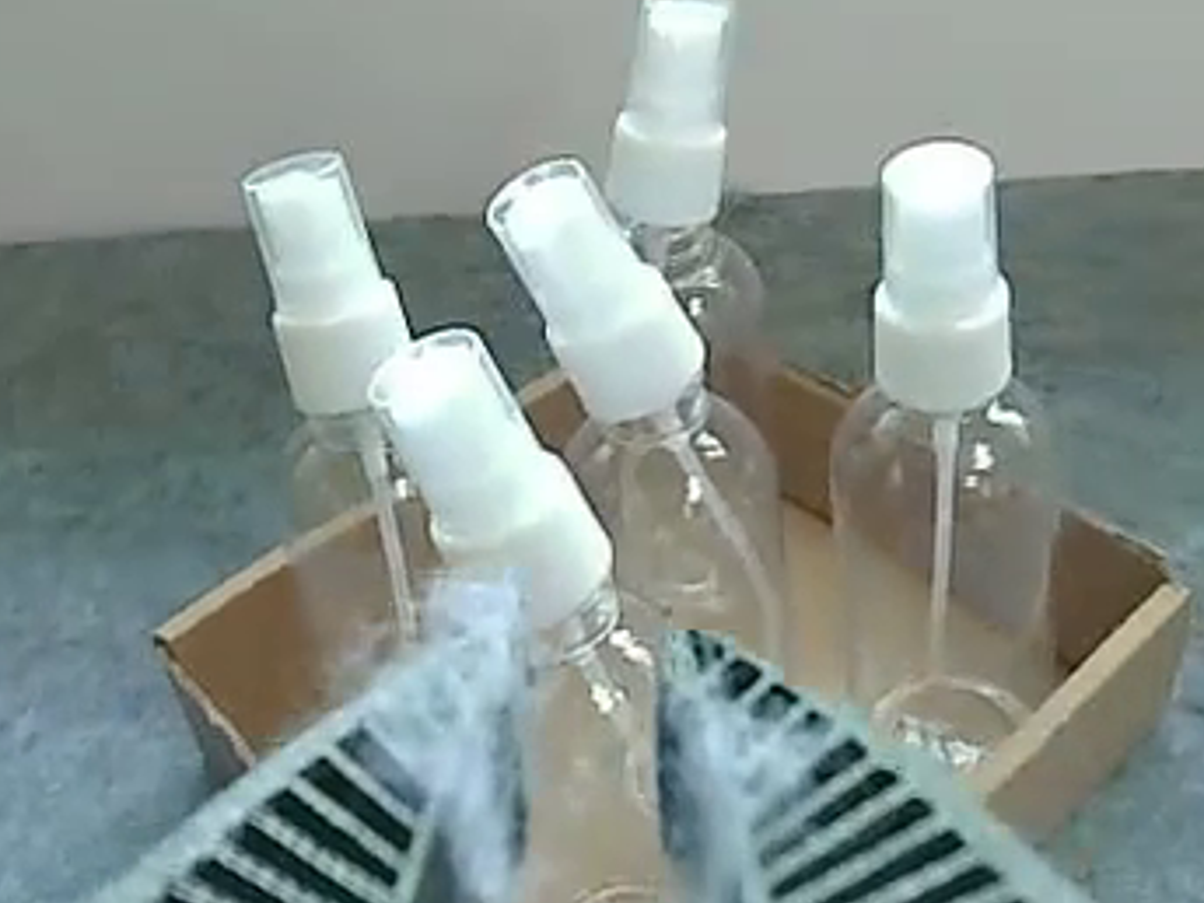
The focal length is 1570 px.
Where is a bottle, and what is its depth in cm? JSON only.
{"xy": [939, 477], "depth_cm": 28.0}
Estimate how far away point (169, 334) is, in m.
0.510
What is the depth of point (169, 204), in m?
0.561
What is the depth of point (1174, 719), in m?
0.332
